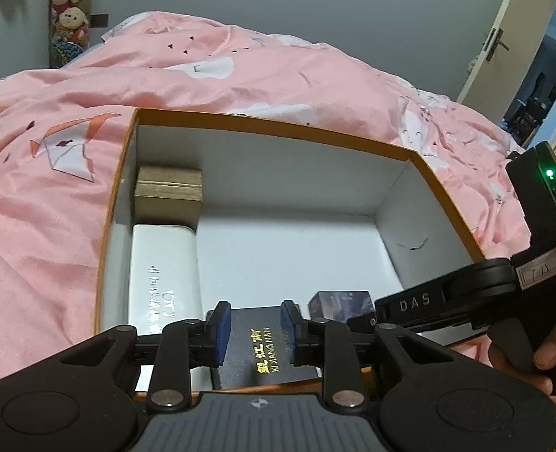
Is the pink bedcover at pixel [18, 215] more remote from the camera than the point at pixel [340, 304]?
Answer: no
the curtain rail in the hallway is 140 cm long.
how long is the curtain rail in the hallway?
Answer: the curtain rail in the hallway is 140 cm long.
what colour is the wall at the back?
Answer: grey
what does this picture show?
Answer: a black gripper reaching towards an open box that holds several smaller boxes, with pink bedding behind it.
what depth is the black box at pixel [264, 349] at
Use millimeters. Roughly is fine.
Answer: 206 mm
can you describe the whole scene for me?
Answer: an open box with a white inside and a brown rim sits in front of pink patterned bedding, with a few smaller boxes in it. a black gripper reaches in from the bottom, and someone's hand is at the right edge. there's a plain grey wall behind, with part of a door on the right.
